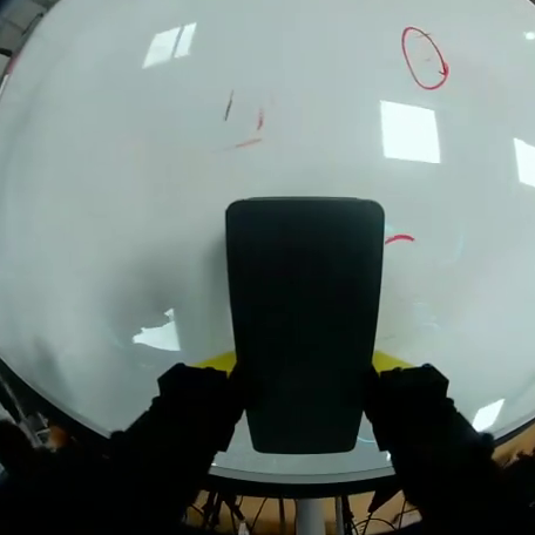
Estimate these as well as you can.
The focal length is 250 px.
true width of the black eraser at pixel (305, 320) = 4.9 centimeters
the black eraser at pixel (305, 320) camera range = 7.9 centimeters
